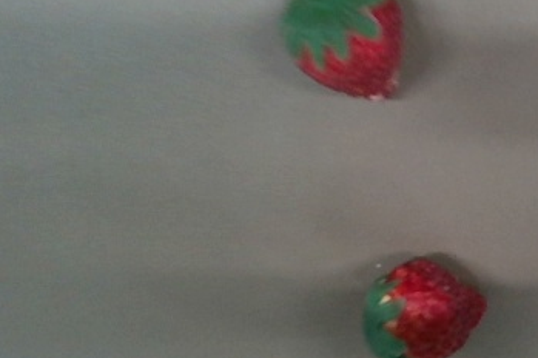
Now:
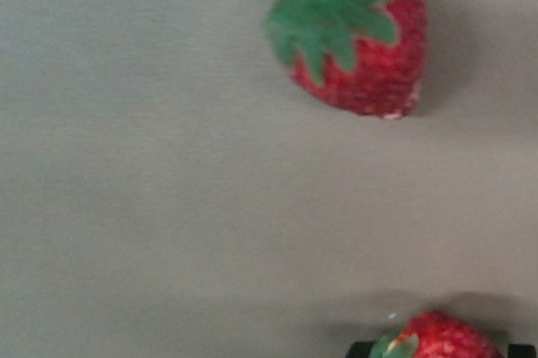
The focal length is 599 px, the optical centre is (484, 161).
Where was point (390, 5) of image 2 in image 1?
[374, 10]
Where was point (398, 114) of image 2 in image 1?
[381, 96]
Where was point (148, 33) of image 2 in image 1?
[181, 35]
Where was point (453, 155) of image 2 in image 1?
[426, 131]
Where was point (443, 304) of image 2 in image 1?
[426, 257]
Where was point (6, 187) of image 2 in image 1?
[61, 163]
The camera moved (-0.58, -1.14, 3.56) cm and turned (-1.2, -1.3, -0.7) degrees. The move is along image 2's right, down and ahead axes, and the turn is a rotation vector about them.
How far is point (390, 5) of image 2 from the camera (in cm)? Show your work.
Match in image 1: (374, 10)
Lens distortion: small
With the camera's turn undone = (374, 10) rotated by (1.2, 1.3, 0.7) degrees = (389, -4)
Disparity in y = -4 - 5 = -9 px, too small to triangulate
Depth by eye ~ 11.1 cm
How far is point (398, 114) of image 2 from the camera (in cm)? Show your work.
Match in image 1: (381, 96)
Lens distortion: small
With the camera's turn undone = (381, 96) rotated by (1.2, 1.3, 0.7) degrees = (396, 82)
Disparity in y = 82 - 114 = -32 px
Pixels from centre = 82 - 161 = -79 px
Depth = (focal length * move down - pixels from centre * move ahead) / disparity = (599 * (-1.14) - (-79) * 3.56) / (-32) = (-682.86 - (-281.24)) / (-32) = -401.62 / (-32) = 12.6 cm
